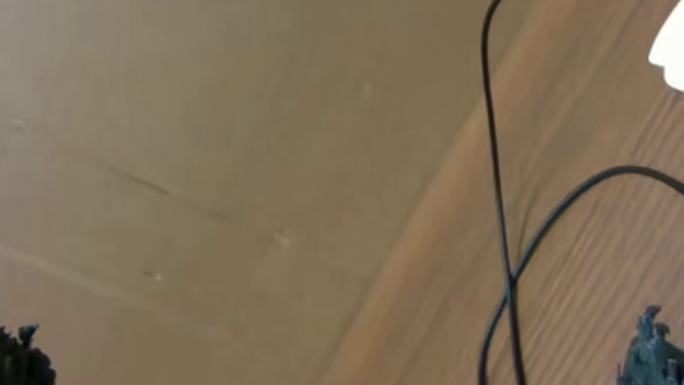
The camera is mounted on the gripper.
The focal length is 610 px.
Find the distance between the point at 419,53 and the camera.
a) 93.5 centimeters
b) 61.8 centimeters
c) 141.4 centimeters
b)
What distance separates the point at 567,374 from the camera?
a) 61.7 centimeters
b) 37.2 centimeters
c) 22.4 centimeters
b)
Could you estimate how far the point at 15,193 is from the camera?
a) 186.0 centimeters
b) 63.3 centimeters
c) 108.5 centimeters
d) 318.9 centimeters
b)
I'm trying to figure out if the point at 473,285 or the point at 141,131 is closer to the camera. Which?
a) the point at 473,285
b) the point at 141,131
a)
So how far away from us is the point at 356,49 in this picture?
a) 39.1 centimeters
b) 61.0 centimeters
b)
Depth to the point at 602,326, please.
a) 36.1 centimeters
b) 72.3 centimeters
a)
